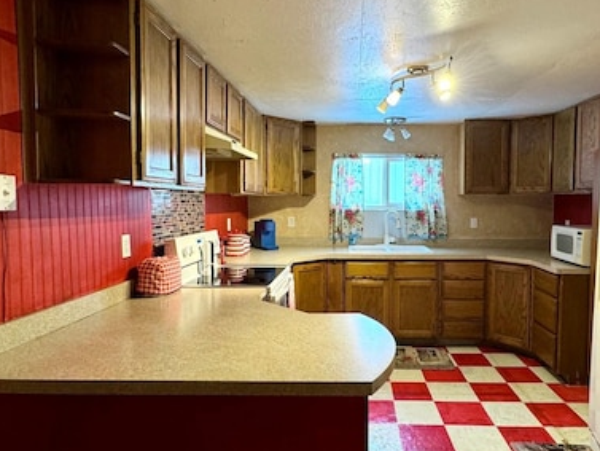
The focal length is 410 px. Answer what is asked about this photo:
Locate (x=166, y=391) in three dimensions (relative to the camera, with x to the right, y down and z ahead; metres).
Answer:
(-0.34, 0.43, 1.13)

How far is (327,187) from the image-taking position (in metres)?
4.22

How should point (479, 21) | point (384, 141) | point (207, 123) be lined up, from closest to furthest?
point (479, 21), point (207, 123), point (384, 141)

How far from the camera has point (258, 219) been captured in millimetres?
4277

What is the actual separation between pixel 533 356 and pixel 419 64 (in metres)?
2.53

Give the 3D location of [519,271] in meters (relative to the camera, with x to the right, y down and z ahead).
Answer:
(1.84, 0.38, 3.22)

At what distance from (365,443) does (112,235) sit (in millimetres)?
1443

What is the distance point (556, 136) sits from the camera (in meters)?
3.20

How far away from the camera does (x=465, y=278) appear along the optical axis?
348 centimetres

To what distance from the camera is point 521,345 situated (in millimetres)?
3223

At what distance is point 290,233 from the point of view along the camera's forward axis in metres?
4.29

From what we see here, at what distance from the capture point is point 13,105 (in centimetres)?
142

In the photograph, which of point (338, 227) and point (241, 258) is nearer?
point (241, 258)

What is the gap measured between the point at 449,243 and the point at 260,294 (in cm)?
257

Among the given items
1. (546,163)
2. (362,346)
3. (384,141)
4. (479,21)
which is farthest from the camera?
(384,141)

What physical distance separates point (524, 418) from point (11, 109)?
9.51 feet

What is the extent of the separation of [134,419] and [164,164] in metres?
0.98

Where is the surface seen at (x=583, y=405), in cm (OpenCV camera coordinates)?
(183, 115, 246)

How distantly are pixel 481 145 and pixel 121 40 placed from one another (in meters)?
3.14

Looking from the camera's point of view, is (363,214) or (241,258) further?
(363,214)

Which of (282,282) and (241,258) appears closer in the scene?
(282,282)

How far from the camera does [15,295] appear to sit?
4.80 feet

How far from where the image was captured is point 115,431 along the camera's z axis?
1253mm
